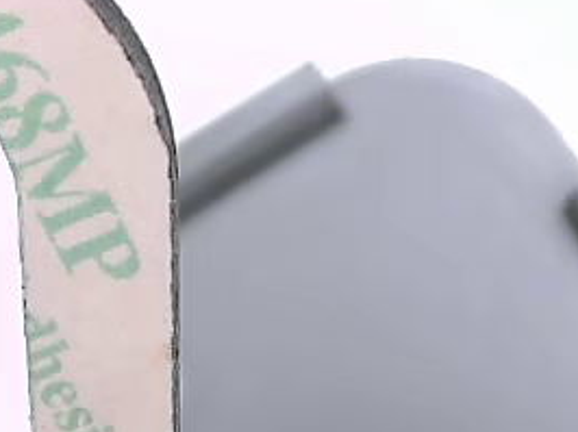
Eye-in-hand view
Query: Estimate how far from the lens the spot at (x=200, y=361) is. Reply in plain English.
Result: 11.3 inches.
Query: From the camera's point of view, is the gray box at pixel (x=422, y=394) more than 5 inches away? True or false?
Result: true
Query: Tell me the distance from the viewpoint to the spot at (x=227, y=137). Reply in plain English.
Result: Looks like 10.8 inches.
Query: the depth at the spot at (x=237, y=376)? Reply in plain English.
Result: 11.2 inches, roughly.
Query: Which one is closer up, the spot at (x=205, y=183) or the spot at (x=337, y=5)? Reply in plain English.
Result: Closer: the spot at (x=205, y=183)
